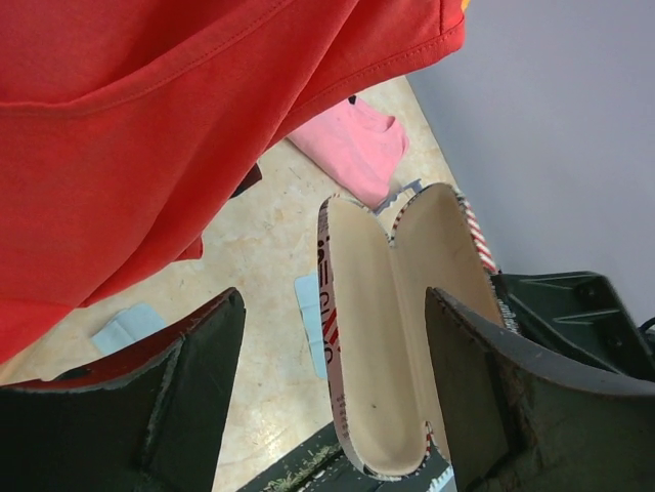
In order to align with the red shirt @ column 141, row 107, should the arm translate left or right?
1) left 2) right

1

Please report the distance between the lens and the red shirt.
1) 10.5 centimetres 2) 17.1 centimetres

2

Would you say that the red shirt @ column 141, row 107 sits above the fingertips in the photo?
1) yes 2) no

1

